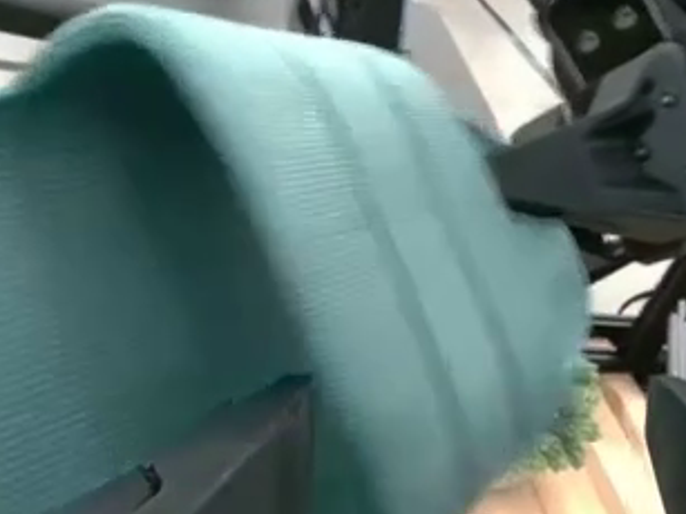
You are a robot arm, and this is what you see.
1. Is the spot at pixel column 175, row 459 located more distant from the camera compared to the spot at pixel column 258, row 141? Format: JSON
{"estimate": false}
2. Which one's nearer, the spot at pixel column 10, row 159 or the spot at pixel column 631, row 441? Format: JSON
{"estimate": "spot at pixel column 10, row 159"}
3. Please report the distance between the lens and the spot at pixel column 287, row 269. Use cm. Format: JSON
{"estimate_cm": 11}
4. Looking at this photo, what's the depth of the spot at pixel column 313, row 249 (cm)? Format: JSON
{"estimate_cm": 12}
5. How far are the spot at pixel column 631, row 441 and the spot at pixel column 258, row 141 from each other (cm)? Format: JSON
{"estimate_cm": 65}
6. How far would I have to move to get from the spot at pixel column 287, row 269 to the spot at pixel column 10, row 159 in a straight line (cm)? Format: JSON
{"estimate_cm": 5}
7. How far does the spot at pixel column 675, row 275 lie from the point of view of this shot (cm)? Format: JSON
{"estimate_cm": 68}
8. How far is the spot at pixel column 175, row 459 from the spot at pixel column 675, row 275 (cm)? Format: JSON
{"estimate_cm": 69}
